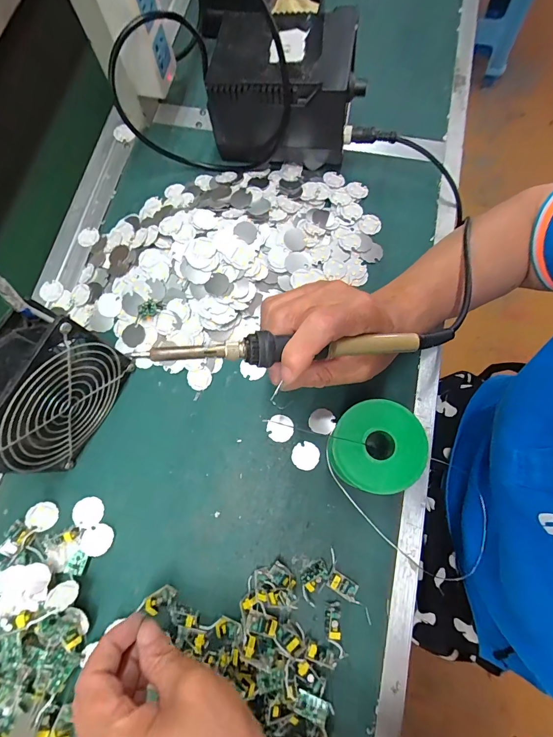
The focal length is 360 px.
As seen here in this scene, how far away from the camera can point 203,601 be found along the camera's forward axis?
30.6 cm

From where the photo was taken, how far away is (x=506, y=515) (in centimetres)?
27.4

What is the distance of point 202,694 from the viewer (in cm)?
19.5

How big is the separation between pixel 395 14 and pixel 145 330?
741 mm

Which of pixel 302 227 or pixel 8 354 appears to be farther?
pixel 302 227

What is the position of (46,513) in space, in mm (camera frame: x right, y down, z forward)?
(-207, 131, 322)

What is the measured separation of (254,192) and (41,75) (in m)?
0.327

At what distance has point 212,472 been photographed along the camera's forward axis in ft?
1.091

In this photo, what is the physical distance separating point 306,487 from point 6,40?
650mm

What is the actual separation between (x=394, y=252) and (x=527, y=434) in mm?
222

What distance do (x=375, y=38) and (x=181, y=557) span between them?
977 mm

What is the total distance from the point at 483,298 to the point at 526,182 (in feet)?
7.449

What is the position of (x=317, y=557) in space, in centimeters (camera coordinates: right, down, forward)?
(3.6, 16.5, 31.0)

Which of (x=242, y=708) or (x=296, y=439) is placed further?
(x=296, y=439)

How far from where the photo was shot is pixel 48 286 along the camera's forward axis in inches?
15.07

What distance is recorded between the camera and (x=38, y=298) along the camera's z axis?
1.261 feet

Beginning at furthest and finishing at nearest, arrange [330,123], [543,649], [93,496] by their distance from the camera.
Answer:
[330,123]
[93,496]
[543,649]

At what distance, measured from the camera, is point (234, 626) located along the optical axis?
28.5 centimetres

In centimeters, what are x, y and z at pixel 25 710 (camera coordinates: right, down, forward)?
(-19.4, 26.5, 27.6)

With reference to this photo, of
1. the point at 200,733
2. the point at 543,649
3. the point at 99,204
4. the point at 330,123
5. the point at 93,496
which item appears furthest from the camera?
the point at 99,204

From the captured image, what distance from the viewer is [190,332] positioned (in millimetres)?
361

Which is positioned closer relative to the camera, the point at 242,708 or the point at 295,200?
the point at 242,708

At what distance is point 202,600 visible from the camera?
30.6 centimetres
